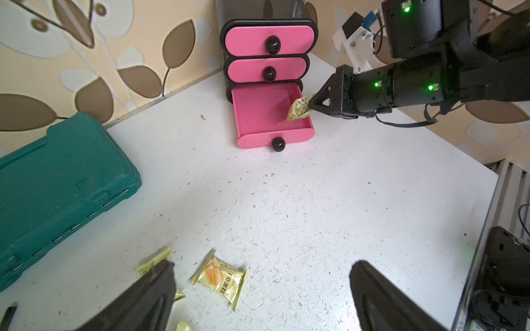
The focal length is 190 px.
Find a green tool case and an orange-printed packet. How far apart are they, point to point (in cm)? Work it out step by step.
Green tool case: pixel (67, 177), depth ≈ 29.8 cm
Orange-printed packet: pixel (218, 275), depth ≈ 28.3 cm
Gap in the image plane ≈ 28.4 cm
Depth gap = 29.8 − 28.3 = 1.5 cm
Total distance = √(gap in the image plane² + depth gap²) = √(28.4² + 1.5²) = 28.4 cm
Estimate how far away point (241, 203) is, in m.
0.360
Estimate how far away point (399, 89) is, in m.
0.233
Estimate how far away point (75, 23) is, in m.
0.312
